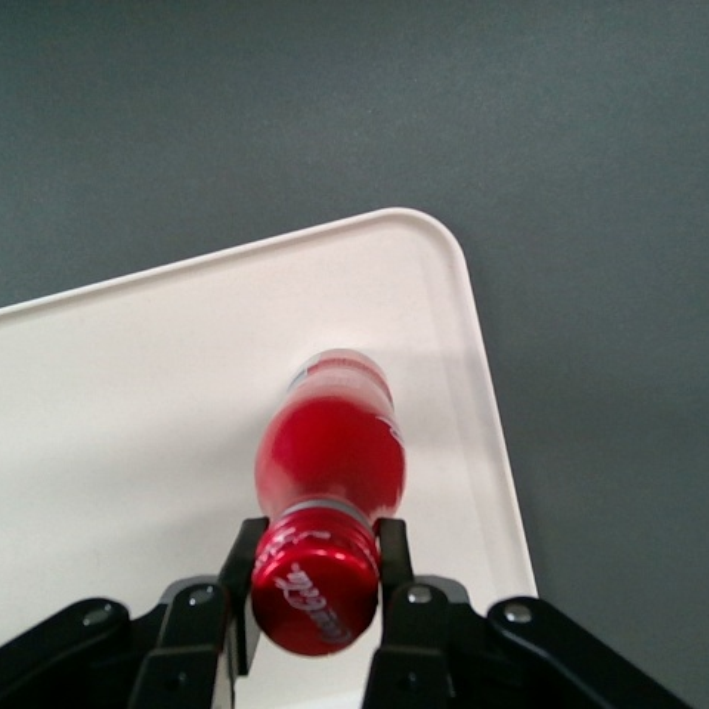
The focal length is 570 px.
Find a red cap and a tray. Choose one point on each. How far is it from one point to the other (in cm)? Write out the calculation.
Red cap: pixel (313, 590), depth ≈ 11.6 cm
Tray: pixel (68, 436), depth ≈ 30.4 cm
Difference in the image plane ≈ 14.4 cm
Depth difference = 30.4 − 11.6 = 18.8 cm
Distance = √(difference in the image plane² + depth difference²) = √(14.4² + 18.8²) = 23.7 cm
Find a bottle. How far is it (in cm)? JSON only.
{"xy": [331, 454], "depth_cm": 16.2}
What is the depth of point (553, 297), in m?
0.298
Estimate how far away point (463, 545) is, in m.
0.314
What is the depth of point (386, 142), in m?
0.286
